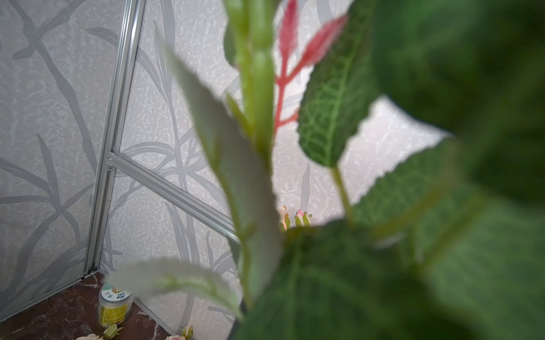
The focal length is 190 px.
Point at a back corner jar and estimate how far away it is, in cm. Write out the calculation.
Location: (113, 306)
Edges: (98, 302), (128, 314)
Span in the image = √((128 − 98)² + (314 − 302)²) = 32 px
Real span ≈ 8.5 cm
Distance from the camera = focal length × real span ÷ span in the image = 190 × 8.5 ÷ 32 = 50.5 cm
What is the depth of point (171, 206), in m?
0.553
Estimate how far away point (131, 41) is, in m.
0.517
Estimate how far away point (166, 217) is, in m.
0.564
